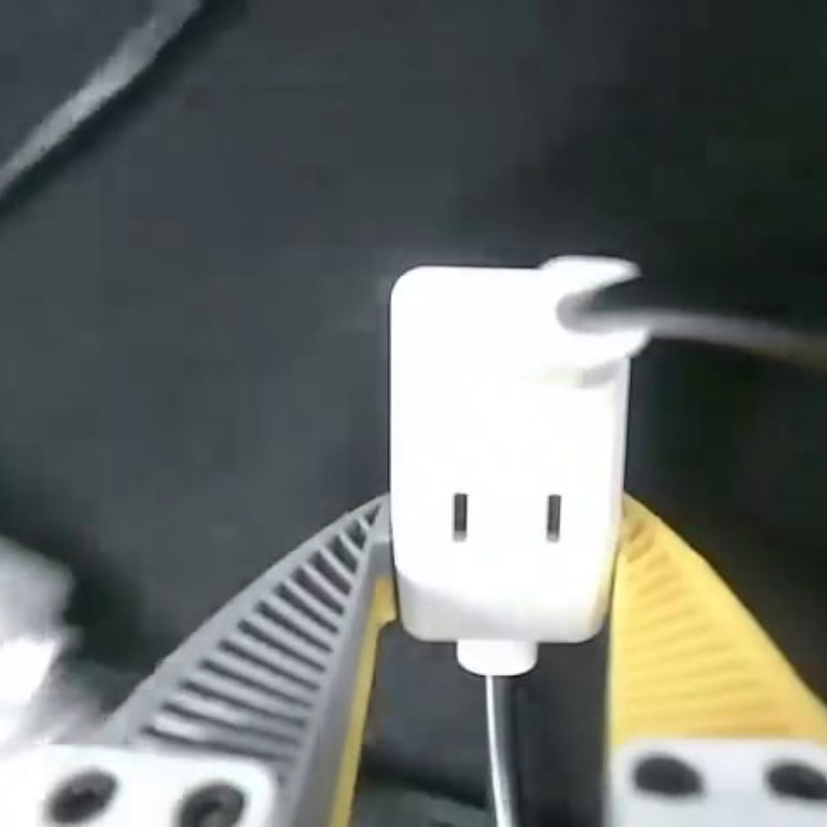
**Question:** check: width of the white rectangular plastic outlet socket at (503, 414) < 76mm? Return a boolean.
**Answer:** True

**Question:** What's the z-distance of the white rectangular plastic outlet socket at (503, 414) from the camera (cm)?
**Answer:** 10.7cm.

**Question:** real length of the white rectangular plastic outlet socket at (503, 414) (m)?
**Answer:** Looks like 0.054m.

